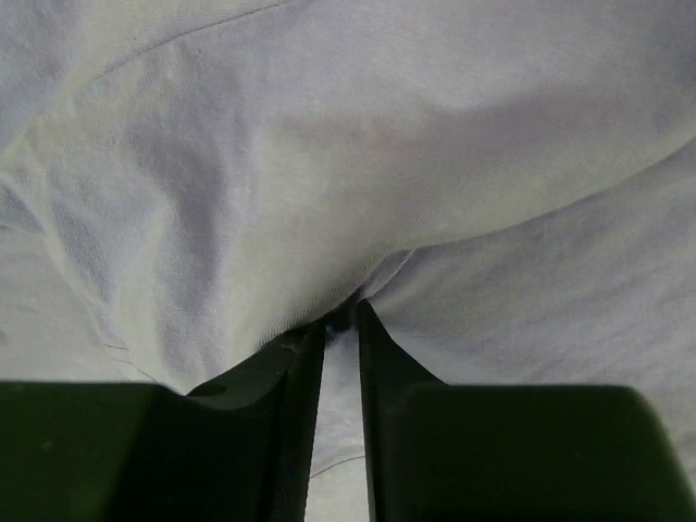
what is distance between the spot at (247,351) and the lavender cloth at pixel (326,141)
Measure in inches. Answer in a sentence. Taking depth into account, the spot at (247,351) and the lavender cloth at pixel (326,141) are 3.3 inches apart.
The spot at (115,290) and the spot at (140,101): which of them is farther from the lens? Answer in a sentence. Checking the spot at (115,290) against the spot at (140,101), the farther from the camera turns out to be the spot at (115,290).
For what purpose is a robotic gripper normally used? Grasping and holding objects
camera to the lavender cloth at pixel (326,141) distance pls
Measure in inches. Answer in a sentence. The image puts the lavender cloth at pixel (326,141) at a depth of 5.1 inches.
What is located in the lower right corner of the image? It is a dark jaw of the gripper.
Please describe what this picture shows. The picture shows a close view of pale, lavender-grey fabric with folds and seams, with the two dark jaws of a gripper positioned at the bottom.
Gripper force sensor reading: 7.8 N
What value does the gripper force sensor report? 7.8 N
